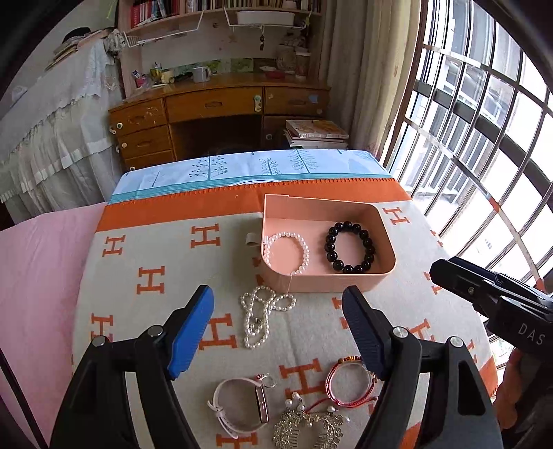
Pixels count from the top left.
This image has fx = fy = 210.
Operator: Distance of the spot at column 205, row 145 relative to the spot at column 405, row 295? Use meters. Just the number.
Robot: 1.420
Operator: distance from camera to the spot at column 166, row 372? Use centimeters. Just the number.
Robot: 5.5
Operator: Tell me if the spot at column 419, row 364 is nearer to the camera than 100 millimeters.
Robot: Yep.
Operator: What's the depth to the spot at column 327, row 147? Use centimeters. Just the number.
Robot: 85.9
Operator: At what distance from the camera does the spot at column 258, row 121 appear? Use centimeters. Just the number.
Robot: 109.7
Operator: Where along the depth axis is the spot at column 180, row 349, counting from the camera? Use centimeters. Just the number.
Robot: 6.9
